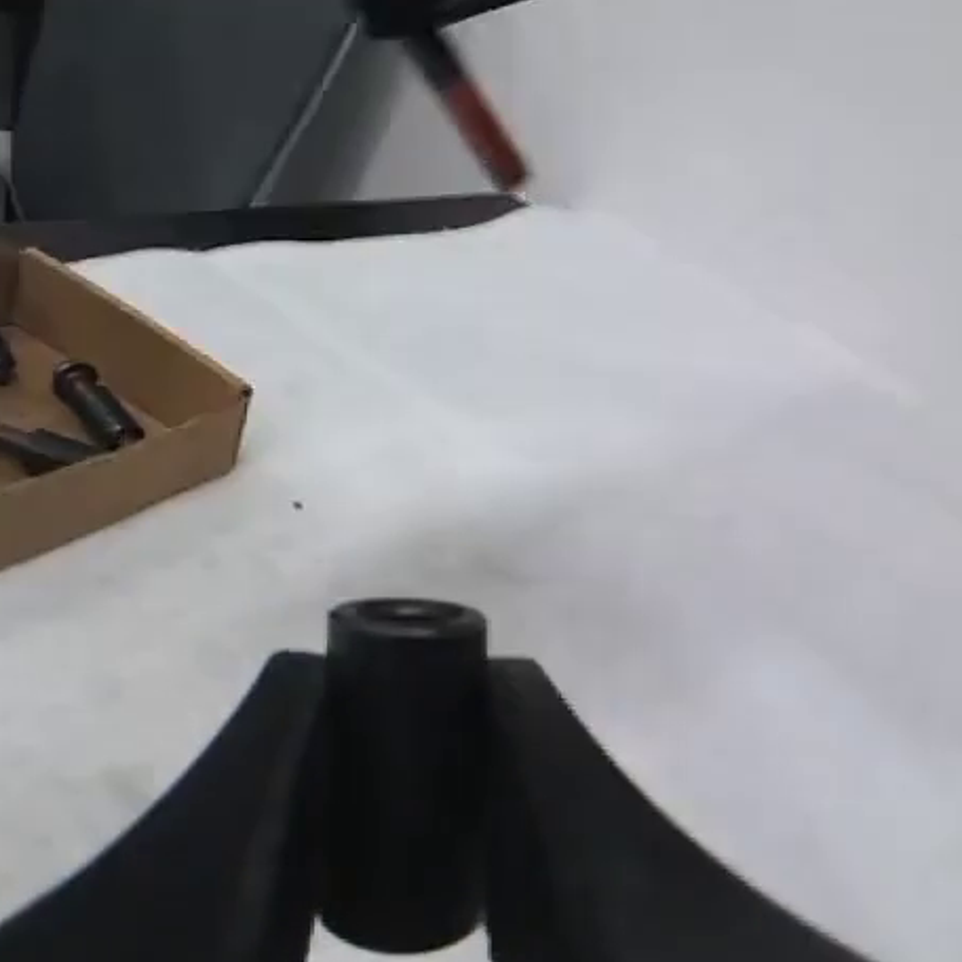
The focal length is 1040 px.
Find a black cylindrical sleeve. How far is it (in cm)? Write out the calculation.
Location: (403, 771)
Edge pixels: (406, 600), (406, 952)
Size in pixels = 952 − 600 = 352 px
Real size ≈ 3.5 cm
Distance = focal length × real size / size in pixels = 1040 × 3.5 / 352 = 10.3 cm
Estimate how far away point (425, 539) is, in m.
0.448
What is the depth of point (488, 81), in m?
0.947
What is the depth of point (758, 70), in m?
0.764
